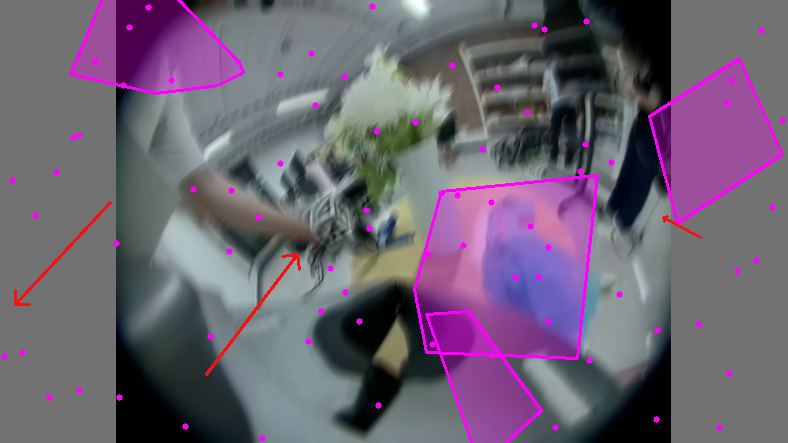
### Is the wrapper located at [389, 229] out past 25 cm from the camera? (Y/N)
Y

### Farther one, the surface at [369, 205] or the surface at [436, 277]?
surface at [369, 205]

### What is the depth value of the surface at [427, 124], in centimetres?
15.3

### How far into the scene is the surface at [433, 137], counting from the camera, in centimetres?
16.0

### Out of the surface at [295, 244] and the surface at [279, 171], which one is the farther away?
surface at [279, 171]

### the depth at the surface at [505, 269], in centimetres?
14.6

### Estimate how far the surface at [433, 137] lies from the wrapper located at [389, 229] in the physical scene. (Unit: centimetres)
30.4

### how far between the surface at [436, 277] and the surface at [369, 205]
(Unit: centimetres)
229.0

